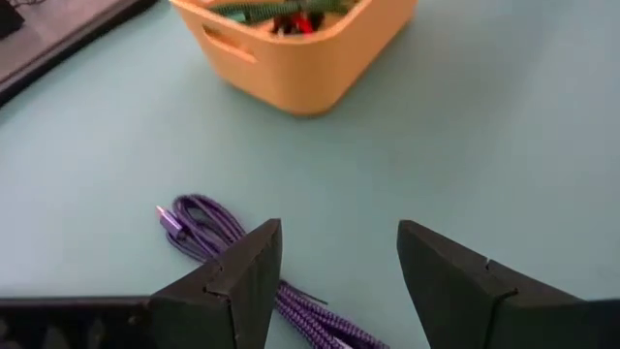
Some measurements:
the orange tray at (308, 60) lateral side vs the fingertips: left
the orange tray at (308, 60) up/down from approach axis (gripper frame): up by 57 millimetres
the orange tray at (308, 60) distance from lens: 186 millimetres
